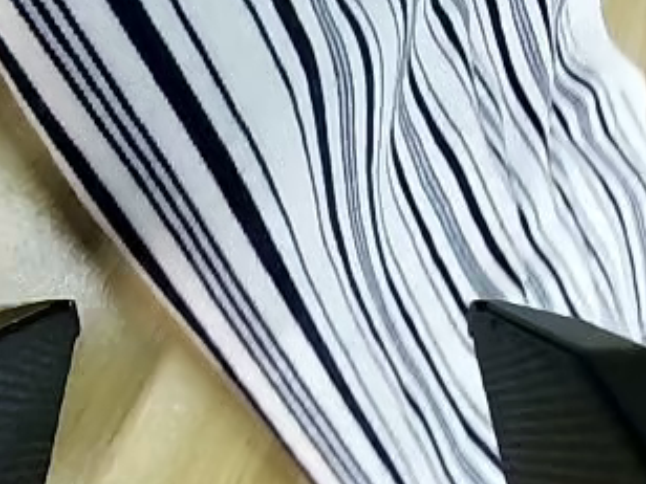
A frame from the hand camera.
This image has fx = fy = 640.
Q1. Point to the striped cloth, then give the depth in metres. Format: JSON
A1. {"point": [328, 53], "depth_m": 0.130}

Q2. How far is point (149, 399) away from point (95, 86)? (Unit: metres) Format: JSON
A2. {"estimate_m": 0.054}

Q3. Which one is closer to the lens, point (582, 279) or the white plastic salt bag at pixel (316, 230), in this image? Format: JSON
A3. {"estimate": null}

